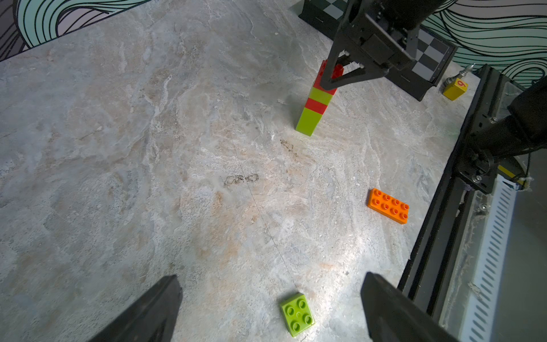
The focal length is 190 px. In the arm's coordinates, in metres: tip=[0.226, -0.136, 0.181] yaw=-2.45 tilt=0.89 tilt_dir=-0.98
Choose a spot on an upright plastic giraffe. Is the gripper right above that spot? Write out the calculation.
Upright plastic giraffe: at (314, 109)
Spot straight below the gripper: (254, 271)
Error right in the image ~ 0.085 m
Error up in the image ~ 0.216 m
Image right, in the arm's axes = (cos(yaw), sin(yaw)) = (cos(-2.45), sin(-2.45)) = (-0.770, -0.638)
Image up, in the arm's axes = (-sin(yaw), cos(yaw)) = (0.638, -0.770)
Move = error right * image right + error up * image up = 0.085 * (-0.770, -0.638) + 0.216 * (0.638, -0.770) = (0.072, -0.221) m
New position = tip + move = (0.226, -0.136) + (0.072, -0.221) = (0.298, -0.357) m
Length of the move = sqrt(0.072**2 + (-0.221)**2) = 0.232 m
Lined up (within 0.02 m)? 0.232 >= 0.02, so no
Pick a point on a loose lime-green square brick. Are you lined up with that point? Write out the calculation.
Loose lime-green square brick: at (297, 314)
Spot straight below the gripper: (254, 271)
Error right in the image ~ 0.055 m
Error up in the image ~ -0.046 m
Image right, in the arm's axes = (cos(yaw), sin(yaw)) = (cos(-2.45), sin(-2.45)) = (-0.770, -0.638)
Image up, in the arm's axes = (-sin(yaw), cos(yaw)) = (0.638, -0.770)
Move = error right * image right + error up * image up = 0.055 * (-0.770, -0.638) + (-0.046) * (0.638, -0.770) = (-0.072, 0.000) m
New position = tip + move = (0.226, -0.136) + (-0.072, 0.000) = (0.154, -0.136) m
Length of the move = sqrt((-0.072)**2 + 0.000**2) = 0.072 m
Lined up (within 0.02 m)? 0.072 >= 0.02, so no
